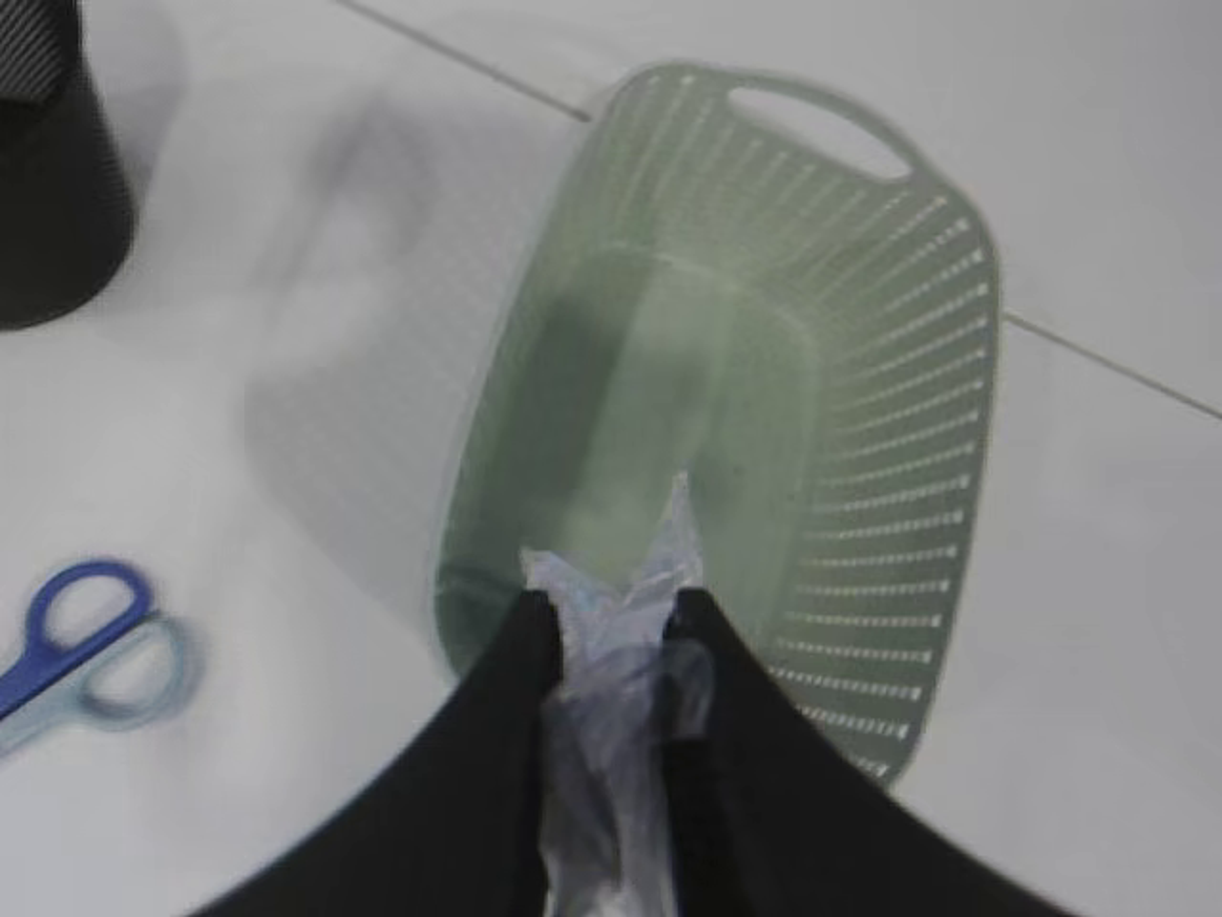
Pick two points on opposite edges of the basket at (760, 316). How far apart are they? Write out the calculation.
Physical size ≈ 15.8 cm
Opposite edges: (498, 342), (980, 468)
Size in the image = √((980 - 498)² + (468 - 342)²) = 498 px
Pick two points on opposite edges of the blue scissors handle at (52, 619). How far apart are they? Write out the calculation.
Physical size ≈ 2.6 cm
Opposite edges: (36, 595), (83, 663)
Size in the image = √((83 - 36)² + (663 - 595)²) = 83 px
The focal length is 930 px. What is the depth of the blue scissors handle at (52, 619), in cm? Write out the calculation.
Depth = focal length × physical size / size in the image = 930 × 2.6 / 83 = 29.1 cm
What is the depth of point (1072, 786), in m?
0.38
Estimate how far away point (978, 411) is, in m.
0.30
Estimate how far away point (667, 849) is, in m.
0.10
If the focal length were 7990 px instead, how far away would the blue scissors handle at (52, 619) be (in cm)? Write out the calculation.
Depth = focal length × physical size / size in the image = 7990 × 2.6 / 83 = 250.3 cm
